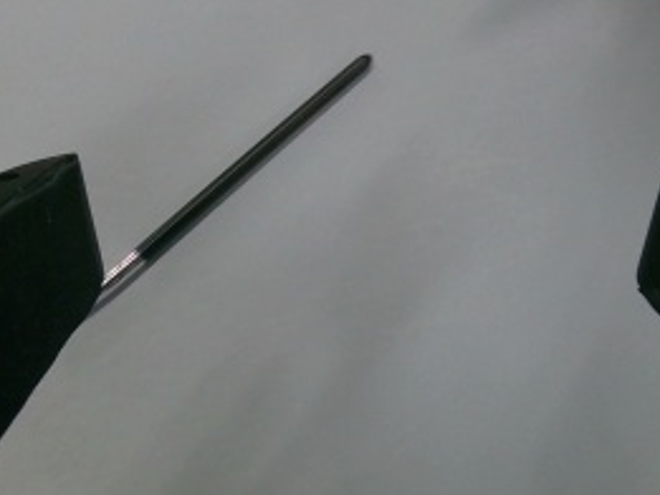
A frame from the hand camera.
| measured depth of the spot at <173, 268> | 0.18m |
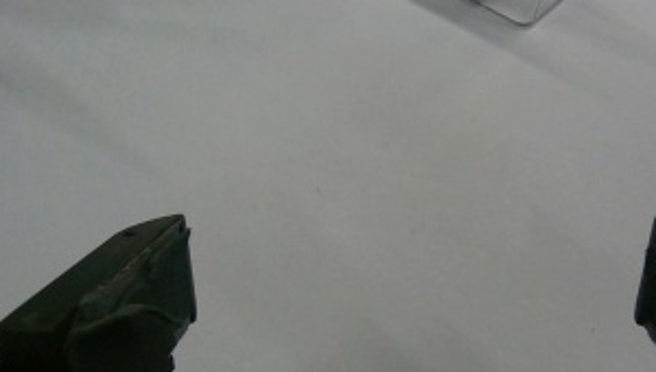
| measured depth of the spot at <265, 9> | 0.27m |
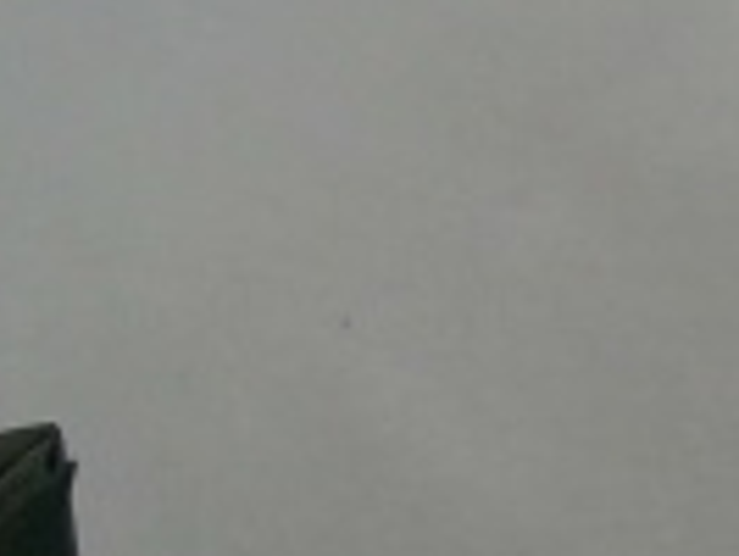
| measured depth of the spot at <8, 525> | 0.08m |
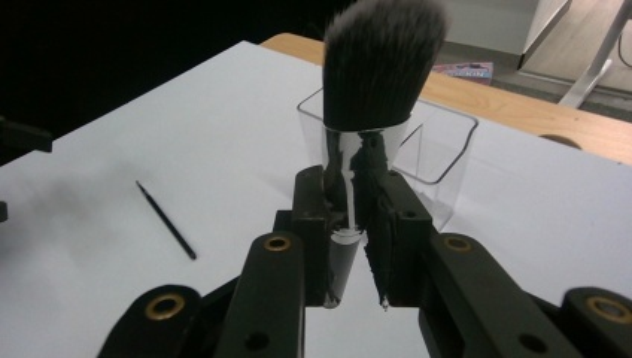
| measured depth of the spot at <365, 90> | 0.07m |
